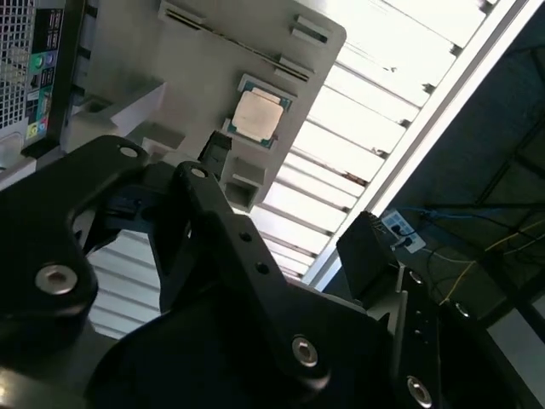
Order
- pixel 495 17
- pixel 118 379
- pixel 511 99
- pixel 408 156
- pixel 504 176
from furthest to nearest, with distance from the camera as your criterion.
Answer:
pixel 504 176 > pixel 511 99 > pixel 408 156 > pixel 495 17 > pixel 118 379

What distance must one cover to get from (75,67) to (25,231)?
33.1cm

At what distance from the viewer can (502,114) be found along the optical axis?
1133 mm

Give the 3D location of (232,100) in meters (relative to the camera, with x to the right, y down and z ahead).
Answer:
(-0.040, -0.102, 0.340)

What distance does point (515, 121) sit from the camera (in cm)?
114.3

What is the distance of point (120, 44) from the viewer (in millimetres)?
318

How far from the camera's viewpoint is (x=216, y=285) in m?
0.082

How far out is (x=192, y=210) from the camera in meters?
0.095

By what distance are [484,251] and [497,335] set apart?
490mm

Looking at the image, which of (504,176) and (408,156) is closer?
(408,156)

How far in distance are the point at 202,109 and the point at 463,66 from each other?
260 mm

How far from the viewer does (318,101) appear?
0.343 m

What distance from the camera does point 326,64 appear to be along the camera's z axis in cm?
32.0

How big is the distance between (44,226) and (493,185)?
1.460 metres

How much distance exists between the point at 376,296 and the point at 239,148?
270mm

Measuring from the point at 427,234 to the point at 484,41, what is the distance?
118.4 centimetres

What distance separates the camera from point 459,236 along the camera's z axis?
1.348m

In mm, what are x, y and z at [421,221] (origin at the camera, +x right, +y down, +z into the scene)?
(599, 79, 1336)

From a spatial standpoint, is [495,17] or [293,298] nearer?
[293,298]

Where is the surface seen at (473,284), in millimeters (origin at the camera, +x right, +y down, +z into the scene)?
(899, 366, 1489)

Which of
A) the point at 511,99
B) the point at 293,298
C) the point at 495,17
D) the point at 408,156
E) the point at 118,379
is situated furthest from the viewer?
the point at 511,99

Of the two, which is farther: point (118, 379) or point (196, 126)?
point (196, 126)

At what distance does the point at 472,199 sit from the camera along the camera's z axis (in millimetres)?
1291
